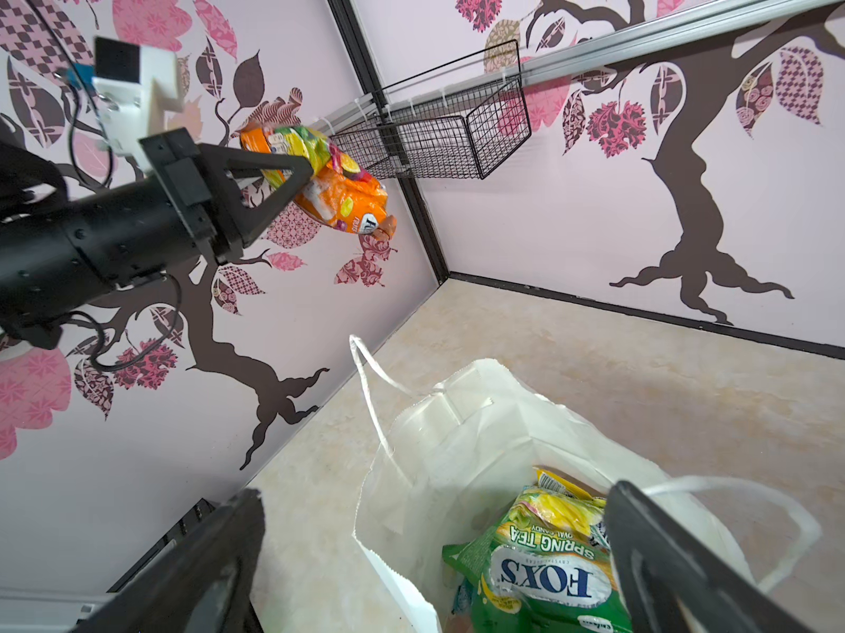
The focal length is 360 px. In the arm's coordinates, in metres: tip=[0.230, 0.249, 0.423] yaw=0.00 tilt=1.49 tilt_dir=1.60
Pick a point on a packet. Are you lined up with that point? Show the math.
Packet: pixel (344, 196)
Going straight down, the gripper lands: below the picture
Error right in the picture ≈ -0.067 m
Error up in the picture ≈ 0.251 m
Picture right, in the arm's axes = (cos(yaw), sin(yaw)) = (cos(0.00), sin(0.00)) = (1.000, 0.000)
Picture up, in the arm's axes = (-sin(yaw), cos(yaw)) = (0.000, 1.000)
Move = error right × picture right + error up × picture up = -0.067 × (1.000, 0.000) + 0.251 × (0.000, 1.000) = (-0.067, 0.251) m
Goal = tip + move = (0.230, 0.249) + (-0.067, 0.251) = (0.163, 0.500) m
Length of the move = √((-0.067)² + 0.251²) = 0.260 m
Lined up (within 0.02 m)? 0.260 ≥ 0.02, so no
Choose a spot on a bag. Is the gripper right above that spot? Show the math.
Bag: pixel (463, 449)
Going straight down, the gripper lands: below the picture
Error right in the picture ≈ -0.041 m
Error up in the picture ≈ 0.177 m
Picture right, in the arm's axes = (cos(yaw), sin(yaw)) = (cos(0.00), sin(0.00)) = (1.000, 0.000)
Picture up, in the arm's axes = (-sin(yaw), cos(yaw)) = (0.000, 1.000)
Move = error right × picture right + error up × picture up = -0.041 × (1.000, 0.000) + 0.177 × (0.000, 1.000) = (-0.041, 0.177) m
Goal = tip + move = (0.230, 0.249) + (-0.041, 0.177) = (0.189, 0.426) m
Length of the move = √((-0.041)² + 0.177²) = 0.182 m
Lined up (within 0.02 m)? 0.182 ≥ 0.02, so no
